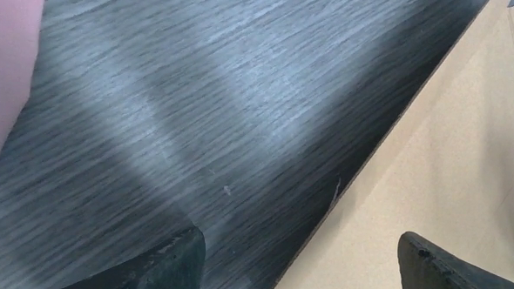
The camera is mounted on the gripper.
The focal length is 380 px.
Operator: how much further does the gripper need to advance to be level with the cardboard near column 453, row 182
Measure in m. Round it. Use a full sentence.
Robot: The approach-axis offset between the TCP and the cardboard near column 453, row 182 is 0.07 metres.
Operator: What's the horizontal offset of the cardboard near column 453, row 182 from the tool tip in this view in m? Round it. Use a full sentence.
Robot: The left-right offset of the cardboard near column 453, row 182 with respect to the end effector is 0.10 metres right.
